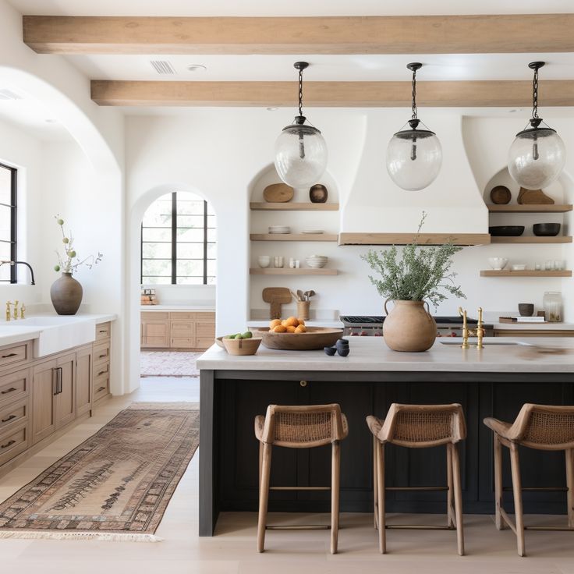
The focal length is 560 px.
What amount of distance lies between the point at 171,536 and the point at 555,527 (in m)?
1.89

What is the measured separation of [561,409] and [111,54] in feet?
11.5

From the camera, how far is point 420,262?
3.00 m

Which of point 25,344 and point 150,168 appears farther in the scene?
point 150,168

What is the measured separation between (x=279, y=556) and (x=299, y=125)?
220 cm

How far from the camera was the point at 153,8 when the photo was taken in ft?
11.5

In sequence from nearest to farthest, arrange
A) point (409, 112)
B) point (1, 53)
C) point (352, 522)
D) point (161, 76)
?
point (352, 522) → point (1, 53) → point (161, 76) → point (409, 112)

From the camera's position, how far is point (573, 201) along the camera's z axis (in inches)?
233

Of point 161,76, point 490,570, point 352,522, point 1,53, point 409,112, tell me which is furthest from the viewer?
point 409,112

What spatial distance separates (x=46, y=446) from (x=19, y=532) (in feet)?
4.92

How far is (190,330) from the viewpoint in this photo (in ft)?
30.5

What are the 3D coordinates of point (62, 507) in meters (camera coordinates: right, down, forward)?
(-1.21, 1.19, 3.04)

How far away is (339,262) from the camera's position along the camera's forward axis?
6.20 meters

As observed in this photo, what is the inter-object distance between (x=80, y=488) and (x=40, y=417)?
99cm

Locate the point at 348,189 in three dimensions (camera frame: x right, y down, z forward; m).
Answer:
(0.63, -1.01, 5.84)

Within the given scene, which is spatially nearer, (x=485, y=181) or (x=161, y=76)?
(x=161, y=76)

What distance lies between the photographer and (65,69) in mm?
4395

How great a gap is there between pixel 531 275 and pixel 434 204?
1339 mm

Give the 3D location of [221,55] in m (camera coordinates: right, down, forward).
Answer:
(-0.49, -1.74, 4.25)

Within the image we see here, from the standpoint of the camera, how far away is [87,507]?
304cm

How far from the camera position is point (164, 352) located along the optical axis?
9258 millimetres

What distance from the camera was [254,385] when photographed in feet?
9.88

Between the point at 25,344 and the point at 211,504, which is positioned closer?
the point at 211,504
